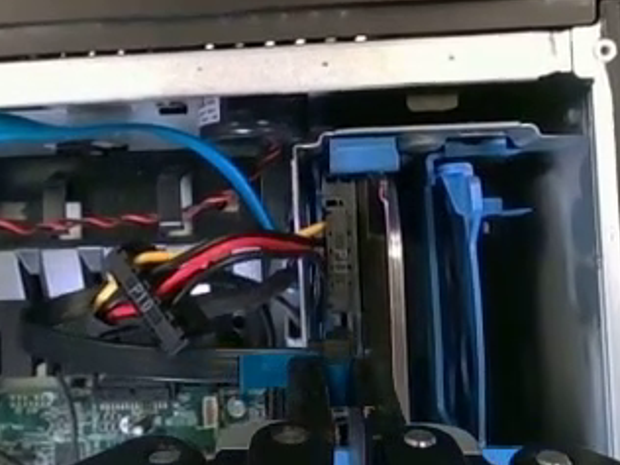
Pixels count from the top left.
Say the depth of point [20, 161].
24.3 cm

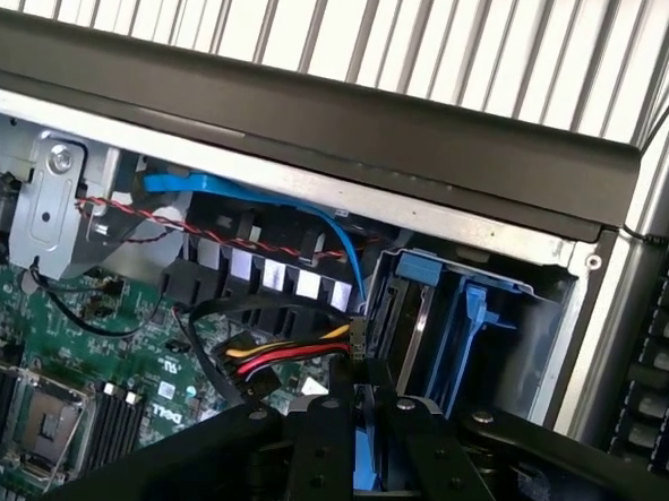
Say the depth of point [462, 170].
15.7 cm

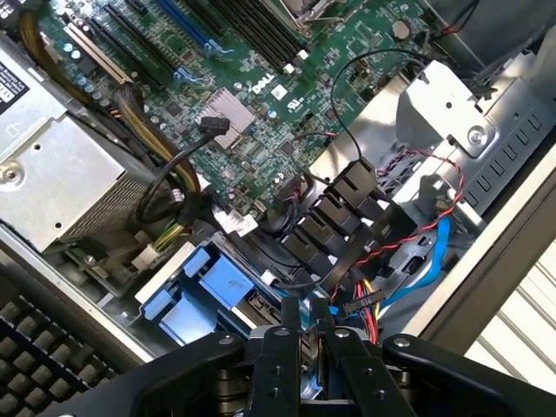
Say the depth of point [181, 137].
33.5 cm

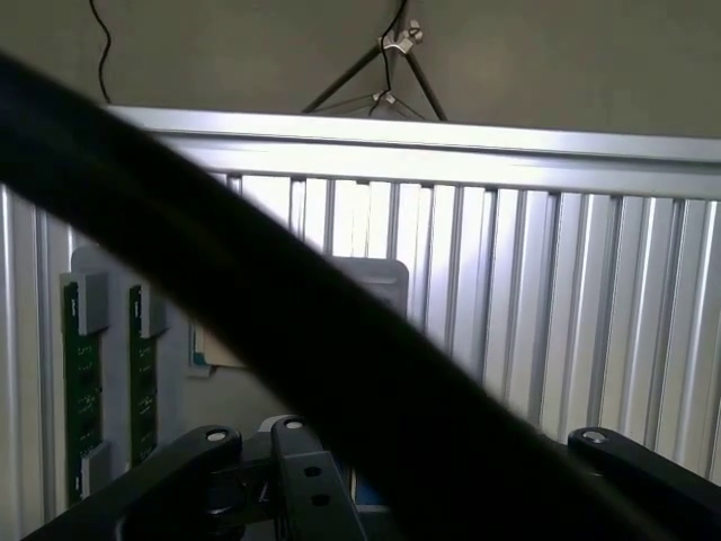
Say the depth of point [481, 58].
108.8 cm

